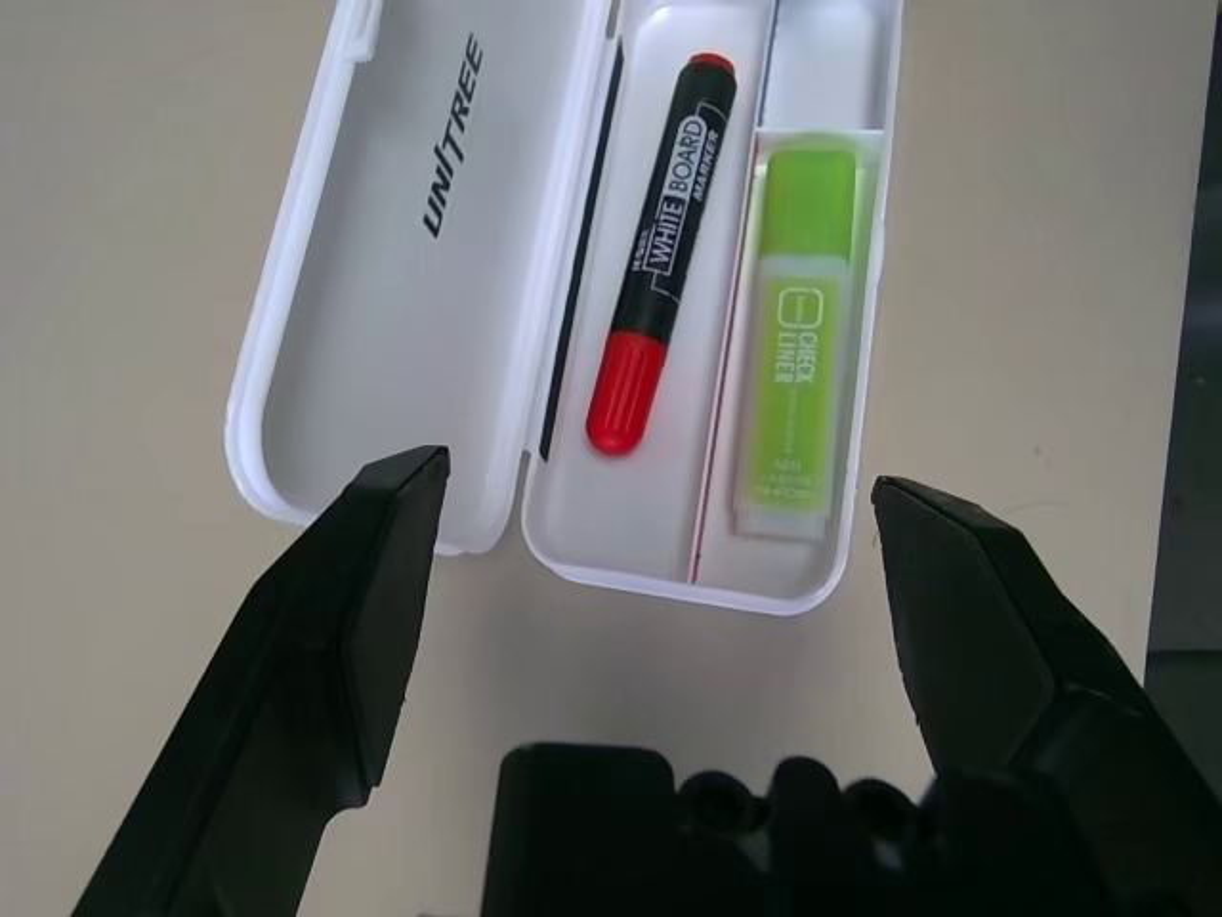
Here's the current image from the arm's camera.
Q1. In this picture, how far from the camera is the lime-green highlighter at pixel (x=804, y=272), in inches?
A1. 8.2

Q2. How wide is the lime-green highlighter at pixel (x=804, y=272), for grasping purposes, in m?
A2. 0.023

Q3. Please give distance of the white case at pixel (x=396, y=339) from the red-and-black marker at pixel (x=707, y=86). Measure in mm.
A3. 126

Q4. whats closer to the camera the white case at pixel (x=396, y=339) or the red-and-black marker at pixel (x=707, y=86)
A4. white case

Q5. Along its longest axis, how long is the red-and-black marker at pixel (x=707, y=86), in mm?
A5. 126

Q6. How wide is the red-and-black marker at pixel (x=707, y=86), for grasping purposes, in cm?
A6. 1.6

